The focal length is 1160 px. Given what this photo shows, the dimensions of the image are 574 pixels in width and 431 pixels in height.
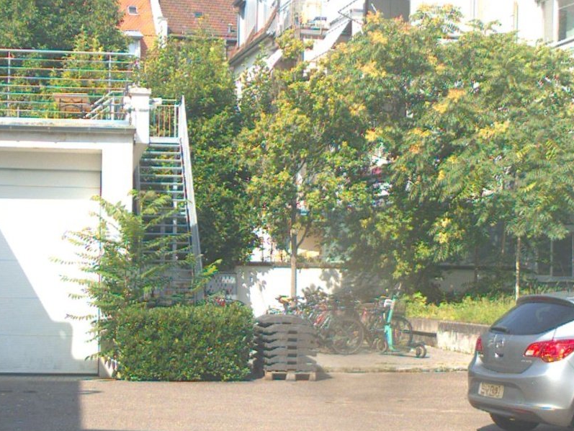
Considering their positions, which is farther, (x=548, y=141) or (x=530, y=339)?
(x=548, y=141)

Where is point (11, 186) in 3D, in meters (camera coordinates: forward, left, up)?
(19.74, 4.72, 0.48)

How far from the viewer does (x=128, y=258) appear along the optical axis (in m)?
18.8

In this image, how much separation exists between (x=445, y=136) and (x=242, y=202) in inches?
256

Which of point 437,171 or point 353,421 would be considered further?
point 437,171

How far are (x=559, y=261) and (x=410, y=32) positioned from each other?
9.34m

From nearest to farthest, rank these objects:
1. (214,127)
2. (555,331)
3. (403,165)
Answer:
(555,331) → (403,165) → (214,127)

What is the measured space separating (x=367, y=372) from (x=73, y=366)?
199 inches

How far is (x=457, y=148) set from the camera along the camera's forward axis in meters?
26.2

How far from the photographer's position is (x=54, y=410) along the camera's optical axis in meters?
13.0

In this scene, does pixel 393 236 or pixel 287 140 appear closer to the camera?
pixel 287 140

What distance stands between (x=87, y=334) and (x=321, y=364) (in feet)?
13.3

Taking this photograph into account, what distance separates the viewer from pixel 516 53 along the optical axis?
2828 cm

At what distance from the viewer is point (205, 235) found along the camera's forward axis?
30.2 metres

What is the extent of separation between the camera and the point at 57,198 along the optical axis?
65.1 ft

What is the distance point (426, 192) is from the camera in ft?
85.9

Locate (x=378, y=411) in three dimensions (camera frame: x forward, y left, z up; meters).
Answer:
(14.13, -1.11, -2.27)

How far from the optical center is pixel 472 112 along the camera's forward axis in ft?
85.6

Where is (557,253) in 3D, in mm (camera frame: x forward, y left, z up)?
(33042, -7555, -1027)

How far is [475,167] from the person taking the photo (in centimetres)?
2443

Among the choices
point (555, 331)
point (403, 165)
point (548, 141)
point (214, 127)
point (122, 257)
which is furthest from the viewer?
point (214, 127)

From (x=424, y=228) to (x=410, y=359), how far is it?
22.9 feet

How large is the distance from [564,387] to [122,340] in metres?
8.53
